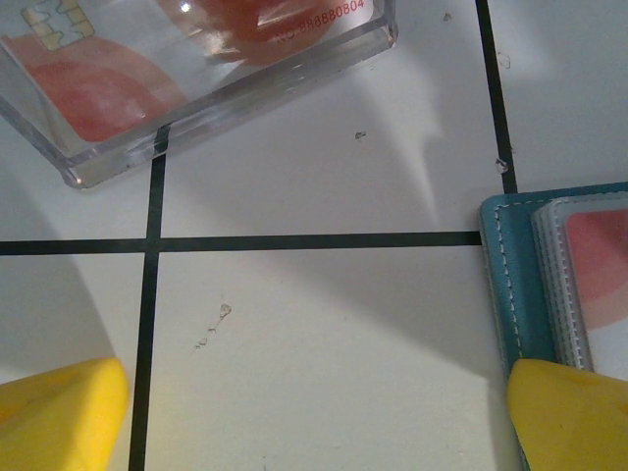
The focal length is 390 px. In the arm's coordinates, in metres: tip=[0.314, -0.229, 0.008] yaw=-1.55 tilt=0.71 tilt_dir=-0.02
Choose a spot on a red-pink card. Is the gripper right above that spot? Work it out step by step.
Red-pink card: at (599, 233)
Spot straight below the gripper: (317, 377)
Gap right in the picture ≈ 0.070 m
Gap up in the picture ≈ 0.035 m
Picture right, in the arm's axes = (cos(yaw), sin(yaw)) = (cos(-1.55), sin(-1.55)) = (0.021, -1.000)
Picture up, in the arm's axes = (-sin(yaw), cos(yaw)) = (1.000, 0.021)
Move = gap right * picture right + gap up * picture up = 0.070 * (0.021, -1.000) + 0.035 * (1.000, 0.021) = (0.036, -0.069) m
New position = tip + move = (0.314, -0.229) + (0.036, -0.069) = (0.350, -0.298) m
Length of the move = sqrt(0.036^2 + (-0.069)^2) = 0.078 m
Lined up (within 0.02 m)? 0.078 >= 0.02, so no
